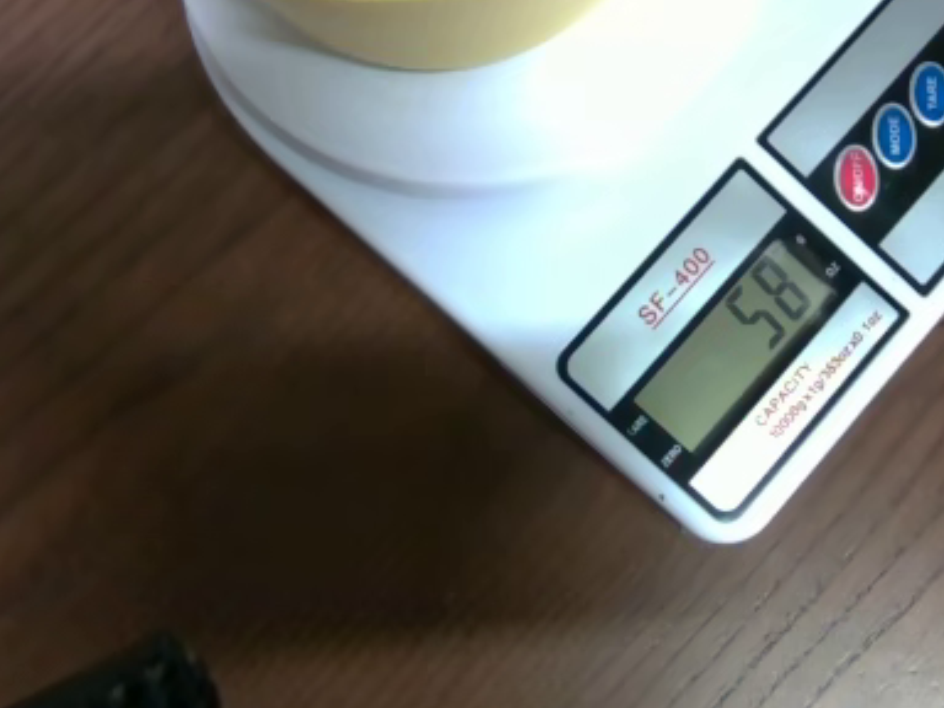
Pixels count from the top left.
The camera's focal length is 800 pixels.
<question>How wide is the display, for grasping purposes?
Options: 1.9cm | 0.9cm</question>
<answer>1.9cm</answer>
<question>Whats the length of the display
Options: 13.8cm | 8.6cm | 3.4cm | 5.4cm</question>
<answer>5.4cm</answer>
<question>Estimate how far the display near column 773, row 306 lies from the bowl near column 451, row 25 in the physical scene.
Options: 14.9cm | 9.3cm | 5.7cm</question>
<answer>9.3cm</answer>
<question>Which of these is closer to the viewer: the scale or the bowl?
Options: the bowl | the scale</question>
<answer>the bowl</answer>
